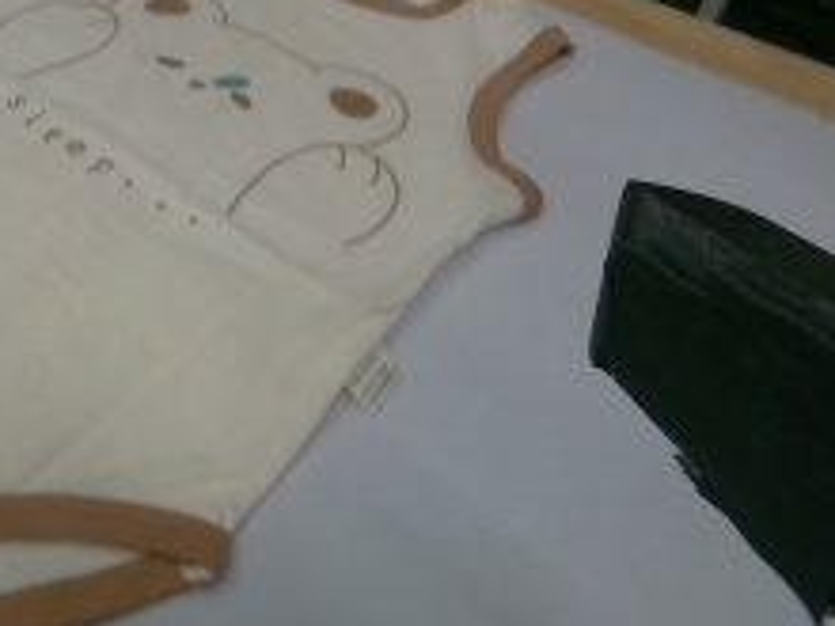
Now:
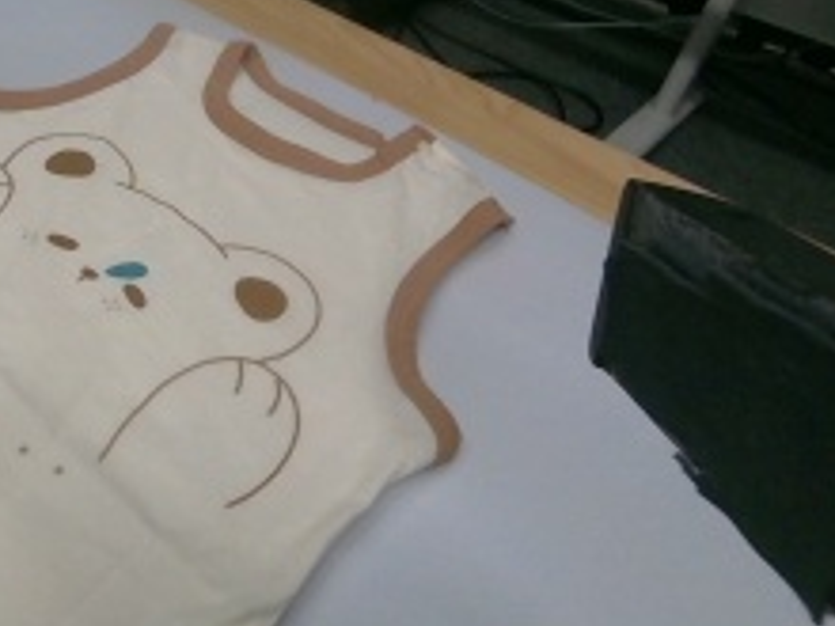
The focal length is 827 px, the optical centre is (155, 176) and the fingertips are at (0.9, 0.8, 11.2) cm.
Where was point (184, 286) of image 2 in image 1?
[283, 94]
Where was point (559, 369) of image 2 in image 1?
[629, 157]
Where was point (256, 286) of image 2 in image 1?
[347, 94]
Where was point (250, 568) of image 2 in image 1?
[370, 283]
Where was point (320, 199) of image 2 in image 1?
[398, 30]
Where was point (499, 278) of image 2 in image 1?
[567, 89]
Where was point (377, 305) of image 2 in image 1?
[459, 107]
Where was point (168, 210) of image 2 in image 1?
[261, 39]
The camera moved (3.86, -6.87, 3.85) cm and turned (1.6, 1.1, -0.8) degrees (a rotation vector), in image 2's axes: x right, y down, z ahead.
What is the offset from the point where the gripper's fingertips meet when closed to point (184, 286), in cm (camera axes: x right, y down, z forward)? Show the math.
In image 1: (283, 94)
Lens distortion: small
Corrected for the turn = (283, 94) rotated by (-1.6, -1.1, 0.8) degrees = (267, 119)
Disparity in y = 119 − 286 = -167 px
Pixels from centre = 119 − 176 = -57 px
Depth = (focal length × move down − pixels from centre × move ahead) / disparity = (827 × (-6.87) − (-57) × 3.85) / (-167) = (-5681.49 − (-219.45)) / (-167) = -5462.04 / (-167) = 32.7 cm
Right of the camera = (x − centre x) × depth / focal length = (184 − 155) × 32.7 / 827 = 1.1 cm
Down from the camera = (y − centre y) × depth / focal length = (286 − 176) × 32.7 / 827 = 4.3 cm
From the fingertips = (right, down, depth) − fingertips = (1.1, 4.3, 32.7) − (0.9, 0.8, 11.2) = (0.2, 3.5, 21.5) cm
Between the fingers? no
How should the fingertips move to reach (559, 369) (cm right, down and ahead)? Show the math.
In image 1: (629, 157)
Lens distortion: small
Corrected for the turn = (629, 157) rotated by (-1.6, -1.1, 0.8) degrees = (608, 187)
Disparity in y = 187 − 369 = -182 px
Pixels from centre = 187 − 176 = 11 px
Depth = (focal length × move down − pixels from centre × move ahead) / disparity = (827 × (-6.87) − 11 × 3.85) / (-182) = (-5681.49 − 42.35) / (-182) = -5723.84 / (-182) = 31.4 cm
Right of the camera ≈ 15.5 cm
Down from the camera ≈ 7.4 cm
From the fingertips = (right, down, depth) − fingertips = (15.5, 7.4, 31.4) − (0.9, 0.8, 11.2) = (14.6, 6.6, 20.2) cm
Between the fingers? no
